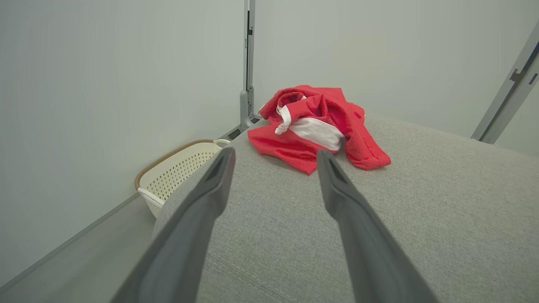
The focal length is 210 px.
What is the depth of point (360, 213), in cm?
7.0
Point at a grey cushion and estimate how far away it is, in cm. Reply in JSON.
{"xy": [452, 197], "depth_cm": 27.5}
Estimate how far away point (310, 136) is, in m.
0.30
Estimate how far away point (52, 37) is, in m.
0.34
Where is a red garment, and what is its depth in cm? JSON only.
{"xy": [313, 118], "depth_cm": 29.8}
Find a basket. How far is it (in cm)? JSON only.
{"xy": [161, 177], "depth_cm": 64.0}
